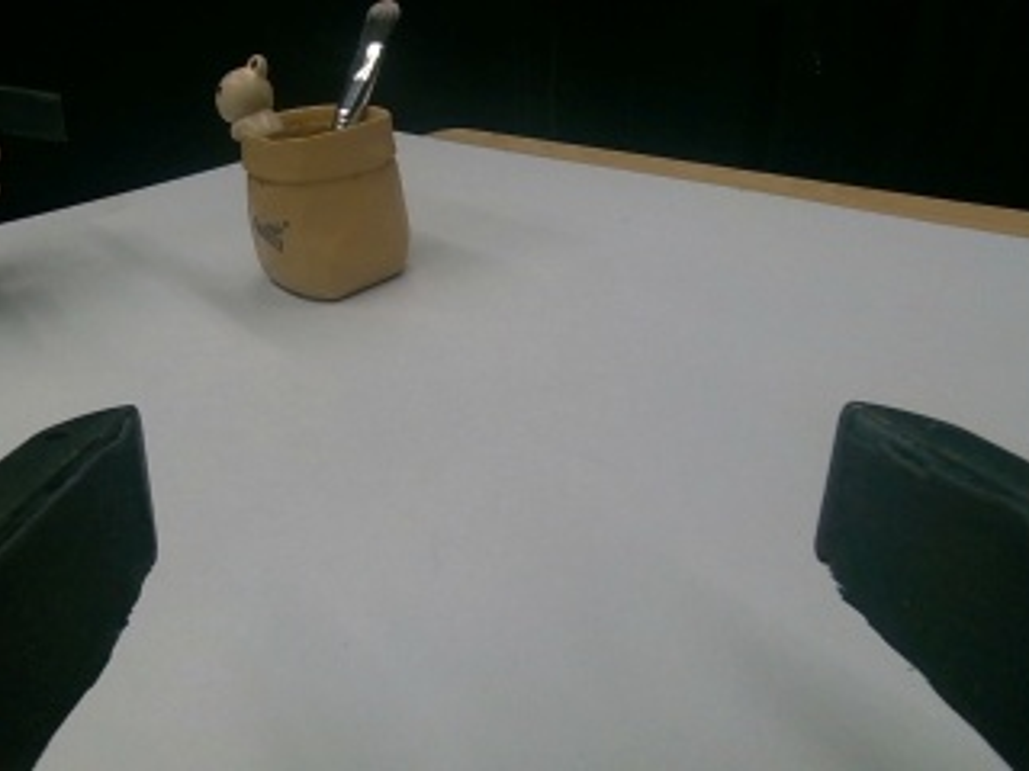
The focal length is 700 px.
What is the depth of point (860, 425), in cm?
7.8
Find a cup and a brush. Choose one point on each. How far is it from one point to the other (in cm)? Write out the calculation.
Cup: at (323, 184), depth ≈ 30.9 cm
Brush: at (371, 43), depth ≈ 33.2 cm
Difference across the image ≈ 7.7 cm
Depth difference = 33.2 - 30.9 = 2.3 cm
Total distance = √(difference across the image² + depth difference²) = √(7.7² + 2.3²) = 8.0 cm
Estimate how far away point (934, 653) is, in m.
0.071
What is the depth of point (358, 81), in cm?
33.2
